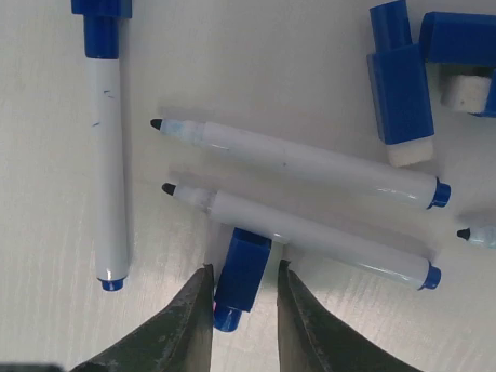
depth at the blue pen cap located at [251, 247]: 14 centimetres
